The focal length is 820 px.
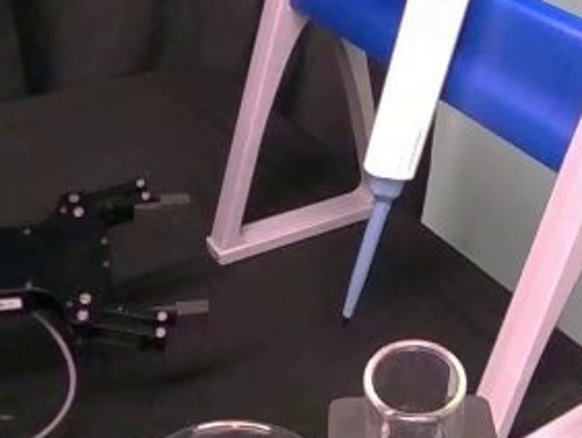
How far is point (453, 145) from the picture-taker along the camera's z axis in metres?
1.090

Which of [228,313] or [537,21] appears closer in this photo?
[537,21]

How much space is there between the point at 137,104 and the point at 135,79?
0.205 ft

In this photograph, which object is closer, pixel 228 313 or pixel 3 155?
pixel 228 313

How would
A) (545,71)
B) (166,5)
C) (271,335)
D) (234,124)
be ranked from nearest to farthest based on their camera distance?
(545,71) < (271,335) < (234,124) < (166,5)

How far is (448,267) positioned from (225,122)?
304 mm

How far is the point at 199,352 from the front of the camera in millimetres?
571

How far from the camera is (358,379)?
0.556 metres

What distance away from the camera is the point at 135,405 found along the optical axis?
530 mm

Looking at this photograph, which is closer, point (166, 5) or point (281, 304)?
point (281, 304)

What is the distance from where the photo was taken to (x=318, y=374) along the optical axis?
0.556 meters

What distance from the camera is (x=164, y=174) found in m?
0.759

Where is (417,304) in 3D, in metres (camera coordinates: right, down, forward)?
(0.097, 0.065, 0.618)

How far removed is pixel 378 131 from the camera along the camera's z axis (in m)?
0.438

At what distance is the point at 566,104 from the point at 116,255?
39.9 centimetres

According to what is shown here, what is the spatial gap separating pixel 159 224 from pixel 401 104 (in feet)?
1.049

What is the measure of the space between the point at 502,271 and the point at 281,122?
0.421 m

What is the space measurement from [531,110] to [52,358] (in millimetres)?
355

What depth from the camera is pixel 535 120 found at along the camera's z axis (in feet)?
1.271

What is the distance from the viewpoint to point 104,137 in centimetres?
81.4

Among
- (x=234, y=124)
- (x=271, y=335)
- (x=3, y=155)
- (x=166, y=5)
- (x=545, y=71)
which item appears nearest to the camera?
(x=545, y=71)

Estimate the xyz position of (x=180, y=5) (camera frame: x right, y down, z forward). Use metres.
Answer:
(-0.122, -0.238, 0.902)

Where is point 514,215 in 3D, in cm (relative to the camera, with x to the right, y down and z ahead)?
(28.9, -0.4, 103.1)
